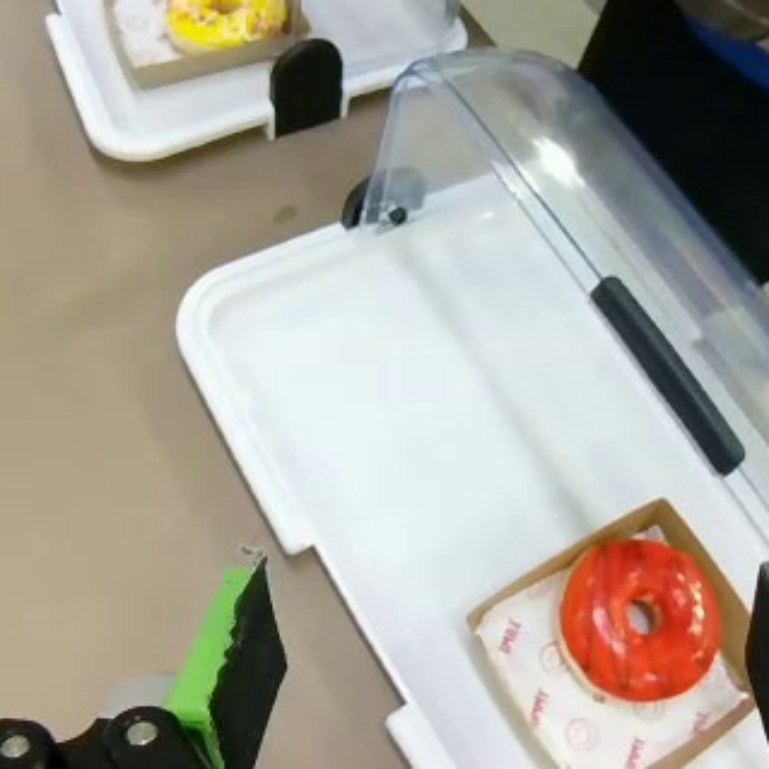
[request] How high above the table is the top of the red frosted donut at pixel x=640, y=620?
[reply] 4.9 cm
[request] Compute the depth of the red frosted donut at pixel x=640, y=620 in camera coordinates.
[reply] 46.0 cm
